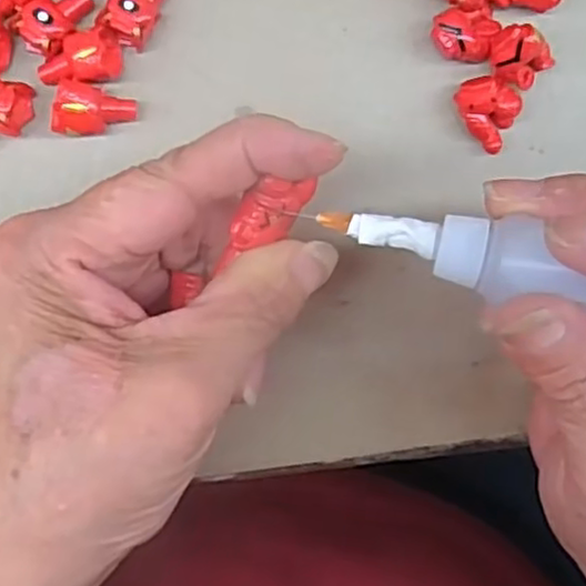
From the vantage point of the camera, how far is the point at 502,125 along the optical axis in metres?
0.242

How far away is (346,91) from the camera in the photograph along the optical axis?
0.799 ft

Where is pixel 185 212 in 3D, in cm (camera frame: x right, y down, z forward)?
(-2.6, -2.0, 18.5)

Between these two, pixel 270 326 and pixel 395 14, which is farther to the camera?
pixel 395 14

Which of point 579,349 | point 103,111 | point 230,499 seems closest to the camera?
point 579,349

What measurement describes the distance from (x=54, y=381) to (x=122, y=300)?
0.024m

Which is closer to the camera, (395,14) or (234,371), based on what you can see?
(234,371)

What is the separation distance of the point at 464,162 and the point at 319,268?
7.7 cm

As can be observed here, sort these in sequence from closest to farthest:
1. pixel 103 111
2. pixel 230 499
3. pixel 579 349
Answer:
1. pixel 579 349
2. pixel 103 111
3. pixel 230 499

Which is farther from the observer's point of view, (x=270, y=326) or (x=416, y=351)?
(x=416, y=351)

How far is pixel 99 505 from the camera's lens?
0.582ft

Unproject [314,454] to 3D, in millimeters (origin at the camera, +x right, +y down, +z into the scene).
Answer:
(7, 53, 258)

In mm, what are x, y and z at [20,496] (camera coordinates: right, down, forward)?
(-61, 45, 177)

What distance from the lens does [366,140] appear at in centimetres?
24.5

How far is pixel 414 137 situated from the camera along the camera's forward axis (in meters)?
0.245

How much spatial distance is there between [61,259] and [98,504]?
56 millimetres

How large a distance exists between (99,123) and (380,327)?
0.111 metres

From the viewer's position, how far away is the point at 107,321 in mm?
182

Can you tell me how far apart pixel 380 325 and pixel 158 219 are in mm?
94

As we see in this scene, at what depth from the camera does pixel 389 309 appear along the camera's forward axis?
0.808ft

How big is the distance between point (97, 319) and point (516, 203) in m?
0.104

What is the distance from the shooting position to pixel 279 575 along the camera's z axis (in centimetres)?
27.9

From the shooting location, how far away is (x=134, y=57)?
240mm
